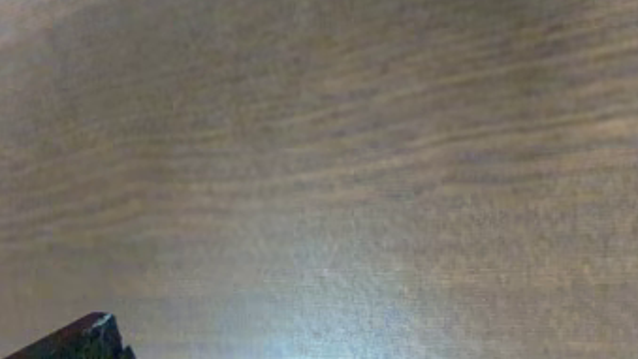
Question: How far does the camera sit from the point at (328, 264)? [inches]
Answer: 9.0

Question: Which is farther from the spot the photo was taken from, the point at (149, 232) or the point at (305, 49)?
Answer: point at (149, 232)

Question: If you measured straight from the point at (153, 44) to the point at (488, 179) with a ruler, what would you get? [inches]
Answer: 6.2

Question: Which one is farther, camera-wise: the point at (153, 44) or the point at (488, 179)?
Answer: point at (153, 44)

